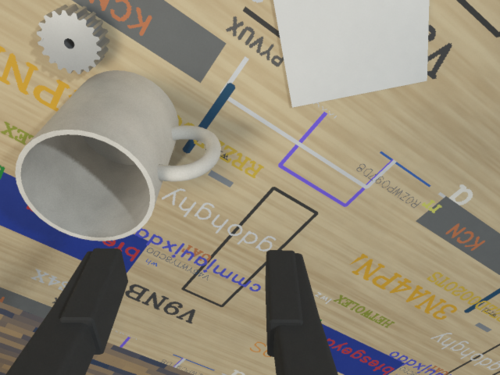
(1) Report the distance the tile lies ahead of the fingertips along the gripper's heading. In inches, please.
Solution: roughly 8.0 inches
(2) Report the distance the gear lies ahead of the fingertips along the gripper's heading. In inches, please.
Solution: roughly 7.3 inches
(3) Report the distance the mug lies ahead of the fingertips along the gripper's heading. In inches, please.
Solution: roughly 7.2 inches
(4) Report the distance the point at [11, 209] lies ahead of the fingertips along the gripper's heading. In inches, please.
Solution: roughly 8.3 inches
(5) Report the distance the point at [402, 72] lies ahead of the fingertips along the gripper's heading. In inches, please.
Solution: roughly 8.0 inches
